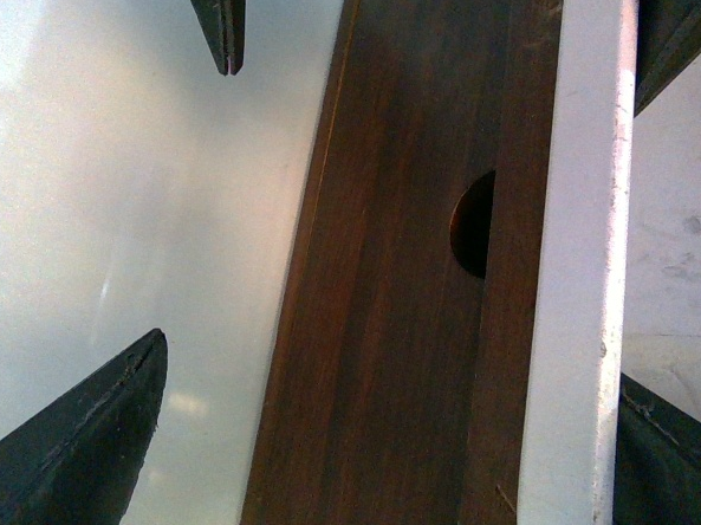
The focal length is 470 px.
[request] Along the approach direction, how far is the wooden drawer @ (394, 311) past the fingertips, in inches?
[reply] about 2.6 in
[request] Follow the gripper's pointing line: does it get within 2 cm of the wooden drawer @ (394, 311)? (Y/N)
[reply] N
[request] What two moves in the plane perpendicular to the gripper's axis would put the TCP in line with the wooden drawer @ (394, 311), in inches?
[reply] right: 0.7 in; down: 1.6 in
